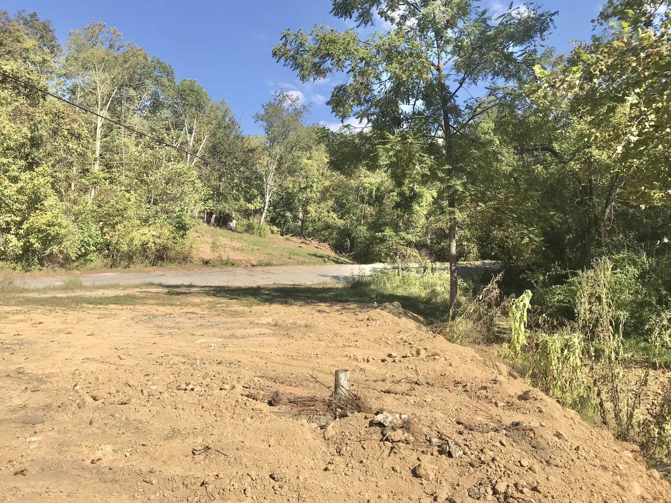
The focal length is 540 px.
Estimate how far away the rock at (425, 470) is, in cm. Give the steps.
Edge pixels: (412, 468), (434, 476)
Real size ≈ 17.3 cm
Size in the image = √((434 − 412)² + (476 − 468)²) = 23 px
Distance = focal length × real size / size in the image = 540 × 17.3 / 23 = 406.2 cm
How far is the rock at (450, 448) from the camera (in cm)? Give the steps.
Edge pixels: (441, 443), (462, 456)
Real size ≈ 19.3 cm
Size in the image = √((462 − 441)² + (456 − 443)²) = 25 px
Distance = focal length × real size / size in the image = 540 × 19.3 / 25 = 416.9 cm
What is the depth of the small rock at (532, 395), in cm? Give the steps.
Edge pixels: (518, 396), (543, 395)
Real size ≈ 28.8 cm
Size in the image = √((543 − 518)² + (396 − 395)²) = 25 px
Distance = focal length × real size / size in the image = 540 × 28.8 / 25 = 622.1 cm
